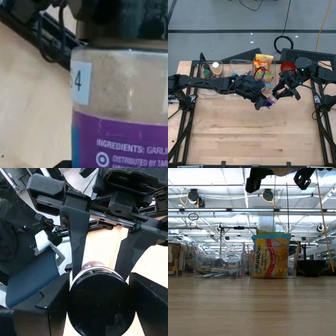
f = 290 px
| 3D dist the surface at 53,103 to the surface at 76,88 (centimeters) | 39.1 |
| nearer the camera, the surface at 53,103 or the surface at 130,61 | surface at 130,61 |
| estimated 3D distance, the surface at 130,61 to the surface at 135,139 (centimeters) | 2.0 |
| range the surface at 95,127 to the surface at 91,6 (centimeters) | 3.2 |
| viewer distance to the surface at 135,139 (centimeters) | 7.5 |
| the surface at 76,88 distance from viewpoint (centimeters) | 8.6 |
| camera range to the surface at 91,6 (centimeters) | 7.8 |
